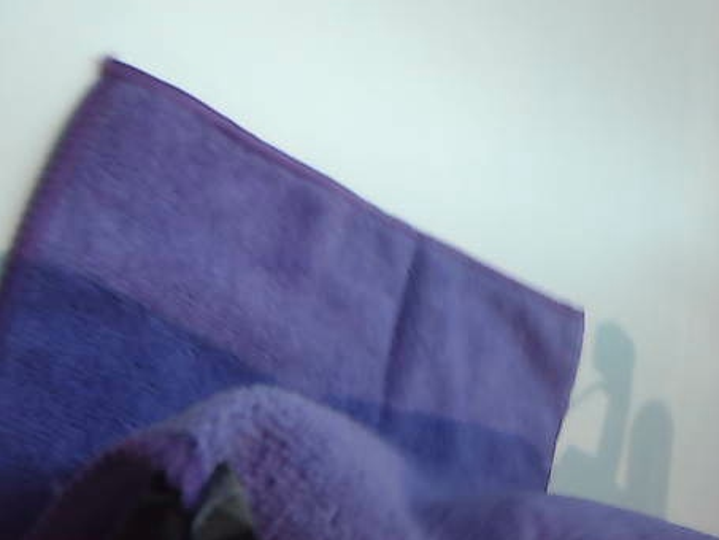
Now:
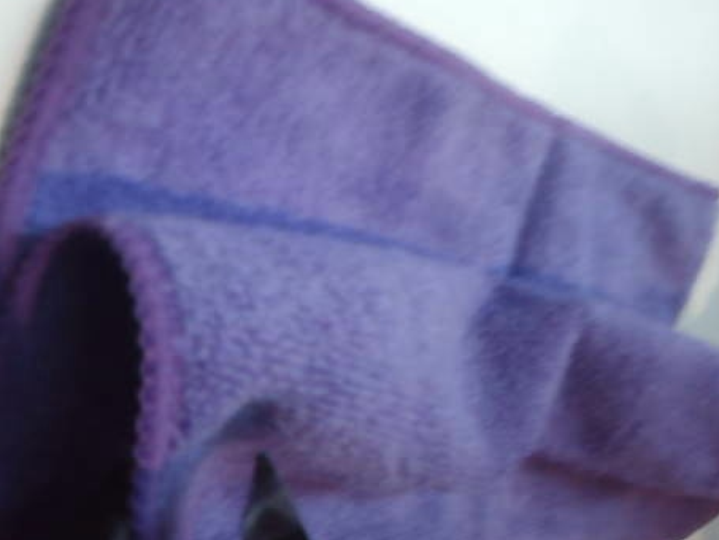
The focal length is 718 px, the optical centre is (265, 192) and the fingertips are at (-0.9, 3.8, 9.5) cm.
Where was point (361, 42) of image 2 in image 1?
[258, 161]
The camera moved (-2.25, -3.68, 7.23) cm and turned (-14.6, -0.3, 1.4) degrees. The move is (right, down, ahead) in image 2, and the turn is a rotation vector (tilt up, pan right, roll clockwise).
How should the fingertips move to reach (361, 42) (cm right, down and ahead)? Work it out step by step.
Match in image 1: (258, 161)
Lens distortion: small
Corrected for the turn = (258, 161) rotated by (14.6, 0.3, -1.4) degrees = (258, -28)
Parallax in x = 258 − 361 = -103 px
Pixels from centre = 258 − 265 = -7 px
Depth = (focal length × move right − pixels from centre × move ahead) ÷ parallax = (718 × (-2.25) − (-7) × 7.23) ÷ (-103) = (-1615.5 − (-50.61)) ÷ (-103) = -1564.89 ÷ (-103) = 15.2 cm
Right of the camera = (x − centre x) × depth ÷ focal length = (361 − 265) × 15.2 ÷ 718 = 2.0 cm
Down from the camera = (y − centre y) × depth ÷ focal length = (42 − 192) × 15.2 ÷ 718 = -3.2 cm
From the fingertips = (right, down, depth) − fingertips = (2.0, -3.2, 15.2) − (-0.9, 3.8, 9.5) = (2.9, -7.0, 5.7) cm
Between the fingers? no
